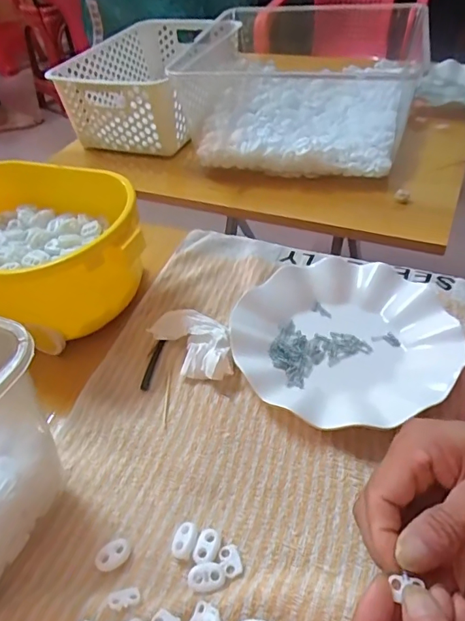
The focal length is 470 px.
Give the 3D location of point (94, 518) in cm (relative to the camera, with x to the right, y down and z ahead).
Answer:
(-9.4, 14.2, 32.2)

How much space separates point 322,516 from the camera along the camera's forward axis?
312 millimetres

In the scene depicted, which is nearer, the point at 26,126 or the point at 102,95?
the point at 102,95

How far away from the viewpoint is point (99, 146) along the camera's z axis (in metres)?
0.737

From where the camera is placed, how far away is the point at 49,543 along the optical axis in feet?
1.016

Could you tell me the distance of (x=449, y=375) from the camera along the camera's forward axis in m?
0.353

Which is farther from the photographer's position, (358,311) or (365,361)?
(358,311)

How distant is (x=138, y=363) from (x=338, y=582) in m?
0.234

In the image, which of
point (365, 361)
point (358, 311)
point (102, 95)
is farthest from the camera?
point (102, 95)

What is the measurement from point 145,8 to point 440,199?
1.029 meters

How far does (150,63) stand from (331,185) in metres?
0.501

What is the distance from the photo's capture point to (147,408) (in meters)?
0.381

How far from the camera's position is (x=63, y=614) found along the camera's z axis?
283 millimetres

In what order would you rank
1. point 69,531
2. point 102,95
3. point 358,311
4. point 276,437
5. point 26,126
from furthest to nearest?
point 26,126, point 102,95, point 358,311, point 276,437, point 69,531

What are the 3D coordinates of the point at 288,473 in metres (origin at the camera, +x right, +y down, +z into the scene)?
(0.040, 0.115, 0.334)

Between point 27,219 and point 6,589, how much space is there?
13.63 inches

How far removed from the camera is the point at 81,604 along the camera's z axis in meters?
0.287

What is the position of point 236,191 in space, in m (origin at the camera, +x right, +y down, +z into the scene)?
(0.005, -0.156, 0.620)

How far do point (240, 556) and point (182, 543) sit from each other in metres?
0.037

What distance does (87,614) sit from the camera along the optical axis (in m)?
0.280

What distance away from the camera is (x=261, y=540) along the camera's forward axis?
0.997 ft

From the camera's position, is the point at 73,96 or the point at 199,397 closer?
the point at 199,397

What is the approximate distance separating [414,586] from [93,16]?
1.568m
